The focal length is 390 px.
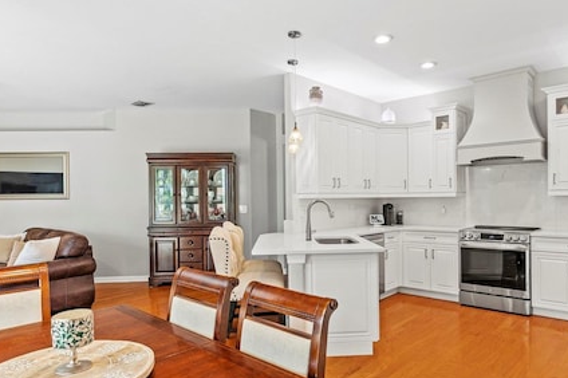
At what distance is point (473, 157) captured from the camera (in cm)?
443

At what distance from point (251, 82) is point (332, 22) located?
6.06 ft

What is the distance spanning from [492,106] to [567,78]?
81 centimetres

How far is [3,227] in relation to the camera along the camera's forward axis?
6287 mm

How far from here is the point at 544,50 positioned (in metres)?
3.69

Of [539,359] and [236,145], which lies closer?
[539,359]

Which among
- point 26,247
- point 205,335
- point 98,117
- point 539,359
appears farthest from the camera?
point 98,117

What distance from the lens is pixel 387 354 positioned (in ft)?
10.0

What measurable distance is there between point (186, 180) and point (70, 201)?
1.97m

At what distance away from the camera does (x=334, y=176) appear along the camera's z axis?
4.41 meters

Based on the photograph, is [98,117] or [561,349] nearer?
[561,349]

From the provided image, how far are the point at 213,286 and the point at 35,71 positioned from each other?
4103 mm

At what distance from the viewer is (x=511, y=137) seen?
4.14 m

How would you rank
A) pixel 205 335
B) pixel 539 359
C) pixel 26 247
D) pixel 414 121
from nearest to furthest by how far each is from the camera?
pixel 205 335, pixel 539 359, pixel 26 247, pixel 414 121

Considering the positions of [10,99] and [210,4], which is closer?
[210,4]

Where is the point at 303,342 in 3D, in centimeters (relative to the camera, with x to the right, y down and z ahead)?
(7, 50, 124)

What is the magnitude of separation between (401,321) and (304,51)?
9.36 feet

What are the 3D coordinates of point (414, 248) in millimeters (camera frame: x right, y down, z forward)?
(1658, 755, 4790)

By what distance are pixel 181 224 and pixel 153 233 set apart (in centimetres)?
42

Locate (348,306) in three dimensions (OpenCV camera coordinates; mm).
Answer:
(532, 950, 3089)

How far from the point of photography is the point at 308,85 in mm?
4627

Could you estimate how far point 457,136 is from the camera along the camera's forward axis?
4.69 m

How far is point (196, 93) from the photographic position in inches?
209
